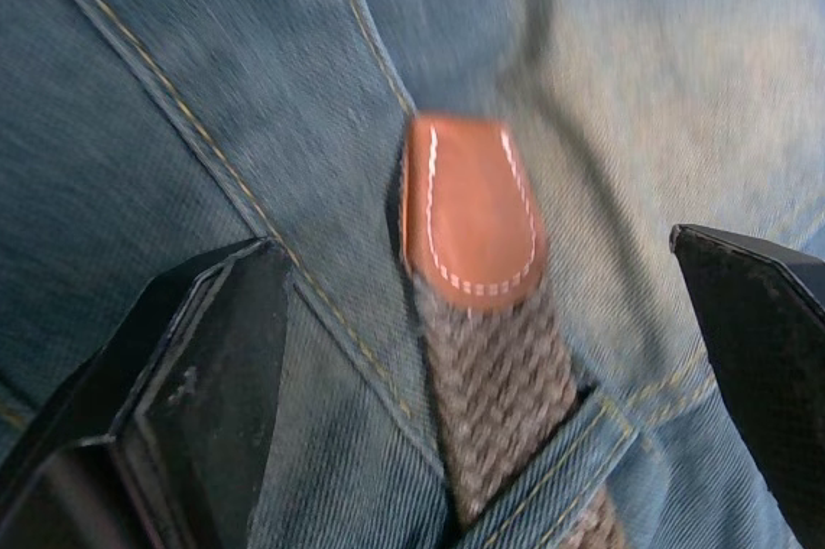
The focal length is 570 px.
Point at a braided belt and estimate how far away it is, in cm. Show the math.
Position in the image: (480, 296)
Edge pixels: (449, 117), (520, 473)
Span in pixels = √((520 − 449)² + (473 − 117)²) = 363 px
True span ≈ 7.1 cm
Distance = focal length × true span ÷ span in pixels = 570 × 7.1 ÷ 363 = 11.1 cm
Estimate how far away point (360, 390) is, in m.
0.103
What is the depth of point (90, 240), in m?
0.087
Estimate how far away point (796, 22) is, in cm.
20.7
